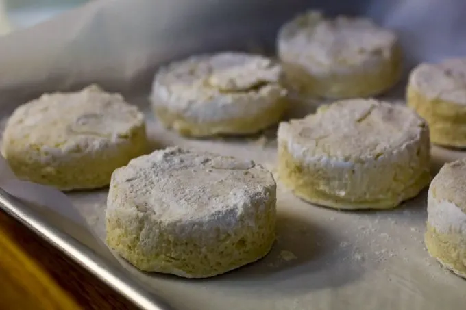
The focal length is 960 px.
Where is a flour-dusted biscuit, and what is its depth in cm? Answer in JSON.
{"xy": [190, 213], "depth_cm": 35.9}
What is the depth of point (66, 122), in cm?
43.5
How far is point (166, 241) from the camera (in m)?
0.357
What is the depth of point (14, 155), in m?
0.420
